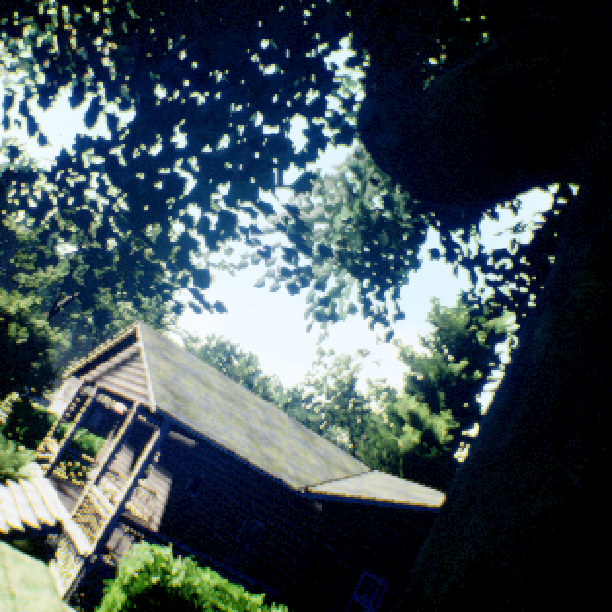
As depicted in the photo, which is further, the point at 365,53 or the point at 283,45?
the point at 365,53

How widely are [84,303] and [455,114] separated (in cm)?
386

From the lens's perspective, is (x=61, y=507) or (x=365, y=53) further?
(x=61, y=507)

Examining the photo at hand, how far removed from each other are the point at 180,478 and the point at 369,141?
63.8 ft

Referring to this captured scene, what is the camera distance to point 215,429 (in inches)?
599

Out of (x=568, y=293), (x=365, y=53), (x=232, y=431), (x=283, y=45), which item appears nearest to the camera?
(x=568, y=293)

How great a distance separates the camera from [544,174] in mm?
5426

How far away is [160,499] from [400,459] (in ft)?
46.7

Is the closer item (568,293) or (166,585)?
(568,293)

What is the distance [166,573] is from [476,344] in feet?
24.1

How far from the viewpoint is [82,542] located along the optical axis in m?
14.1

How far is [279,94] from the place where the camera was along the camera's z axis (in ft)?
19.0

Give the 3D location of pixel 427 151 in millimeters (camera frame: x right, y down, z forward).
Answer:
(1164, -1502, 6045)

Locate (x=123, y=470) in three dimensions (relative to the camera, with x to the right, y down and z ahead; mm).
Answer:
(-8577, 7683, 29032)

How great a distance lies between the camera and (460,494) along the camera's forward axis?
266cm

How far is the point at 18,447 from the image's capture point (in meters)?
32.6

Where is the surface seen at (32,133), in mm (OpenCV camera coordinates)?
(-2890, -1833, 6352)

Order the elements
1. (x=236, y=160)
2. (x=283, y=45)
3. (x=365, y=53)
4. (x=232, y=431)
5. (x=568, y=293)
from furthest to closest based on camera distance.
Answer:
(x=232, y=431)
(x=365, y=53)
(x=283, y=45)
(x=236, y=160)
(x=568, y=293)

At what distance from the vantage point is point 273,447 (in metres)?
17.4

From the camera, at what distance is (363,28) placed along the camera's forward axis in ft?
20.1

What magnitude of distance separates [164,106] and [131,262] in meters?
3.11

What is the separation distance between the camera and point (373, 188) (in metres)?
13.6

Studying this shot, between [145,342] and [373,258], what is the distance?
8.14 metres
